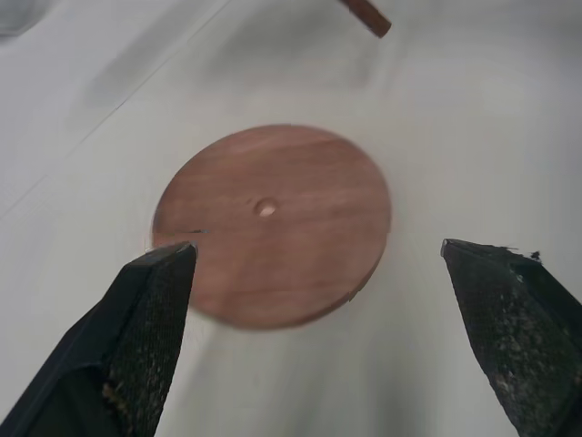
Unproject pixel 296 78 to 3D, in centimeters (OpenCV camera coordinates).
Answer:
(0.5, -11.9, 30.2)

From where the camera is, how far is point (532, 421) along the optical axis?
2.59 inches

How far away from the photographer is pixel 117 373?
58mm

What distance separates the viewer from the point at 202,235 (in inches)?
8.34

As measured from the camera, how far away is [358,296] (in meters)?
0.19

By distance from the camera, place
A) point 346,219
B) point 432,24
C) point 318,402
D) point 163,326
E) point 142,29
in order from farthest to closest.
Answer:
point 142,29
point 432,24
point 346,219
point 318,402
point 163,326

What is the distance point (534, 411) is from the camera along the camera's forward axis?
0.07m

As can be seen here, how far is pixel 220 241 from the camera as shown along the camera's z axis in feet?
0.68

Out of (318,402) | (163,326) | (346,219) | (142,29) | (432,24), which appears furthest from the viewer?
(142,29)

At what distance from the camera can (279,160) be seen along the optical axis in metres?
0.23

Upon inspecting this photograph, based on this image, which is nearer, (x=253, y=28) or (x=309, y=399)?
(x=309, y=399)

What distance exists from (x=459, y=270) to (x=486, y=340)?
0.055 ft

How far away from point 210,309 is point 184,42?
311 mm

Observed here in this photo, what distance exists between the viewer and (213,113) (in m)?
0.29

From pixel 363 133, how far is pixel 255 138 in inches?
2.99

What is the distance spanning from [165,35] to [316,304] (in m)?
0.36

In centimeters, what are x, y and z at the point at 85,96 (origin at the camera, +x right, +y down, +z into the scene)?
(-20.1, -12.1, 34.6)

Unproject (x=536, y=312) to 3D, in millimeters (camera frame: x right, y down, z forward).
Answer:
(43, 16, 63)

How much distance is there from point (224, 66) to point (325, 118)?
0.13m

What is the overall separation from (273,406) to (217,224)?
103 millimetres

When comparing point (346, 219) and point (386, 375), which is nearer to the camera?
point (386, 375)

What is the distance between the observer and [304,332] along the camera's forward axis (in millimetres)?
184

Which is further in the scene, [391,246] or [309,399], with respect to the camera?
[391,246]
